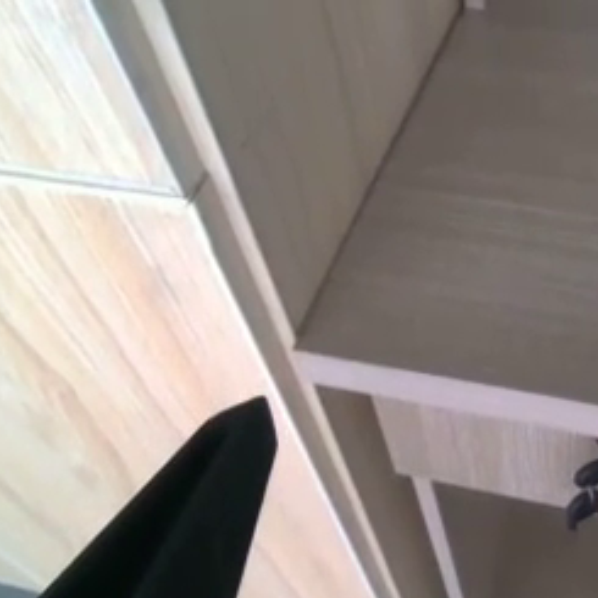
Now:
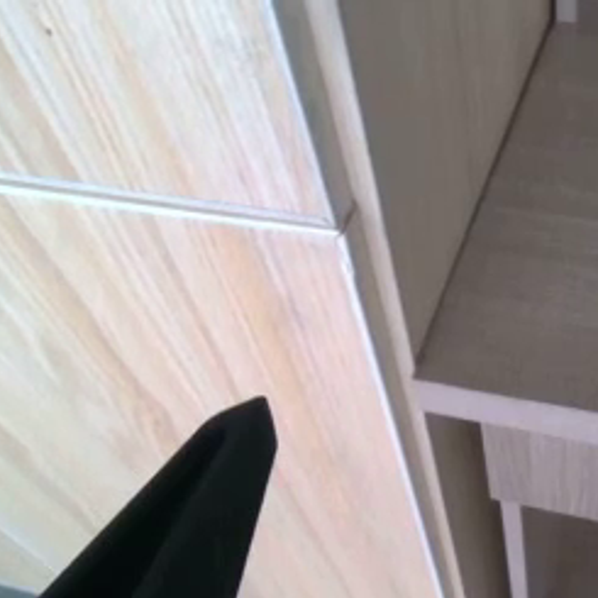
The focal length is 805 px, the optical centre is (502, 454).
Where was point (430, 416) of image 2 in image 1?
[322, 388]
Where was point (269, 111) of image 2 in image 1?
[101, 80]
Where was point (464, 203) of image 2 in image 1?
[353, 181]
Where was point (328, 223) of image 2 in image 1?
[176, 192]
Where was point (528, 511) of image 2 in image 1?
[438, 486]
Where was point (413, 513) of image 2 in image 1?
[319, 487]
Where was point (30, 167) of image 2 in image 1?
out of view
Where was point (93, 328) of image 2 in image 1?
out of view
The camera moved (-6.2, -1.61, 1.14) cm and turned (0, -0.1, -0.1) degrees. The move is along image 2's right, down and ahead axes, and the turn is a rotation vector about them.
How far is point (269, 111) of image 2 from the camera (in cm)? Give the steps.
Match in image 1: (101, 80)
Lens distortion: small
With the camera's turn undone = (101, 80) rotated by (0, 0.1, 0.1) degrees = (103, 80)
Parallax in x = 103 − 269 = -166 px
Pixels from centre = 103 − 502 = -399 px
Depth = (focal length × move right − pixels from centre × move ahead) / parallax = (805 × (-6.2) − (-399) × 1.14) / (-166) = (-4991 − (-454.86)) / (-166) = -4536.14 / (-166) = 27.3 cm
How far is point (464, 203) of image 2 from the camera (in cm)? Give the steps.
Match in image 1: (353, 181)
Lens distortion: small
With the camera's turn undone = (353, 181) rotated by (0, 0.1, 0.1) degrees = (355, 181)
Parallax in x = 355 − 464 = -109 px
Pixels from centre = 355 − 502 = -147 px
Depth = (focal length × move right − pixels from centre × move ahead) / parallax = (805 × (-6.2) − (-147) × 1.14) / (-109) = (-4991 − (-167.58)) / (-109) = -4823.42 / (-109) = 44.3 cm
